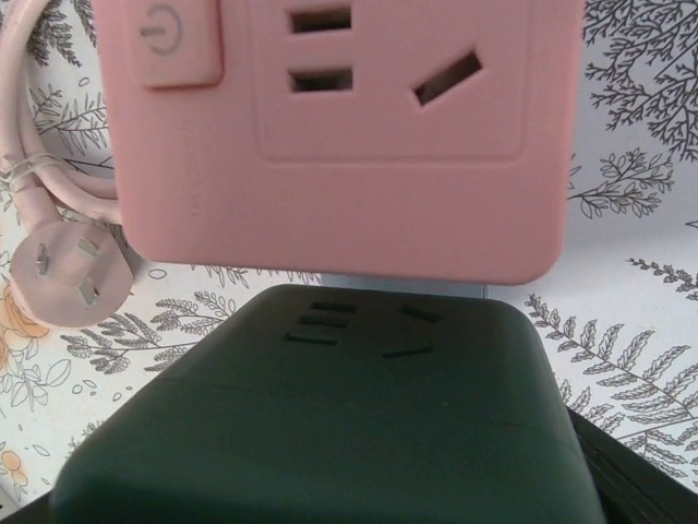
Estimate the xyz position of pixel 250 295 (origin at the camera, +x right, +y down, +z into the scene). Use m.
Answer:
(-0.035, 0.012, 0.166)

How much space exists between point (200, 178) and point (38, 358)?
0.20 meters

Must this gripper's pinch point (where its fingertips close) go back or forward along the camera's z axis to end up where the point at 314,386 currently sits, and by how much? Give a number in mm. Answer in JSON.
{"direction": "back", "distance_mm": 26}

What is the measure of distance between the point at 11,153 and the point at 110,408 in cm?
10.9

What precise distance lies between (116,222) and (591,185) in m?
0.14

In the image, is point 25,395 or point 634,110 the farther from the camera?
point 25,395

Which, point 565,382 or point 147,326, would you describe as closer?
point 565,382

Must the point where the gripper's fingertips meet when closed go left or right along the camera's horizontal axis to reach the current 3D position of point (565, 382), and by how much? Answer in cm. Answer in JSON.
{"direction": "right", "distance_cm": 6.3}

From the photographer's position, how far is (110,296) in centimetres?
16.1

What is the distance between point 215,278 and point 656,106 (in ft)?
0.47

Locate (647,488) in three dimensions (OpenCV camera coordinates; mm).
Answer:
(46, 35, 71)

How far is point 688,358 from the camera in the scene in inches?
5.05

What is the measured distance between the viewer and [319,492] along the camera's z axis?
0.164 feet

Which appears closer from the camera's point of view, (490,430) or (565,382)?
(490,430)

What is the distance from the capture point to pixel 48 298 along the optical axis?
15.1 cm

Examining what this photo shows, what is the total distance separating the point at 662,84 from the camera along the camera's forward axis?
0.377 ft

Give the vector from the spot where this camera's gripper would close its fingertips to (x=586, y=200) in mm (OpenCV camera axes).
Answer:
(62, -52, 31)

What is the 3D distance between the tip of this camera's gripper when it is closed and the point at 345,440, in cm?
4.0

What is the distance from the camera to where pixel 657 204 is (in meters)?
0.12

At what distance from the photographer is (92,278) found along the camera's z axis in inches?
6.22

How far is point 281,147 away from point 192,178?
1.4 cm

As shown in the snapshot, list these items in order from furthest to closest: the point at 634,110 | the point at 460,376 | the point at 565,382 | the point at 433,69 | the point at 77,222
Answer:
1. the point at 77,222
2. the point at 565,382
3. the point at 634,110
4. the point at 460,376
5. the point at 433,69

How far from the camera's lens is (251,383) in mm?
69

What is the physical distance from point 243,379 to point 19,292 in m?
0.12

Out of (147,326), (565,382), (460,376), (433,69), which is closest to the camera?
(433,69)

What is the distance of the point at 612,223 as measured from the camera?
12.6 centimetres

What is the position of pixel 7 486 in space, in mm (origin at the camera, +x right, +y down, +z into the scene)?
(-174, 114, 236)
